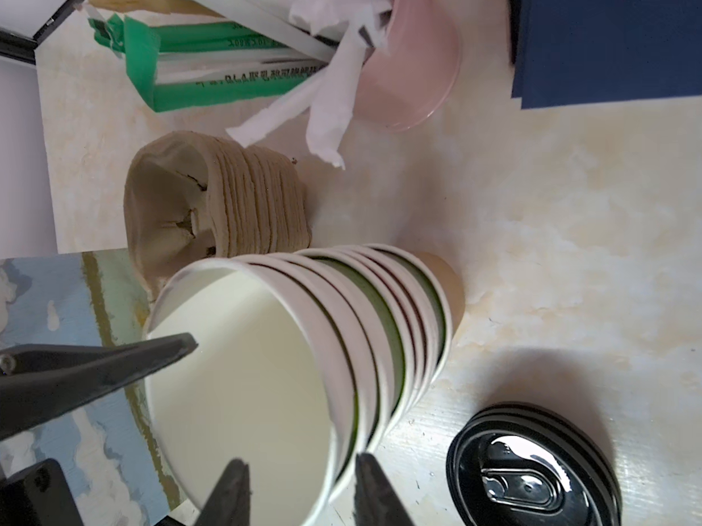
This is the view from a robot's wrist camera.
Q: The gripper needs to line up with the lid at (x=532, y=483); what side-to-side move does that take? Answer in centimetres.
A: 14.4 centimetres to the right
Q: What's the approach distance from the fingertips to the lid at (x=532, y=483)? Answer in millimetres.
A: 95 millimetres
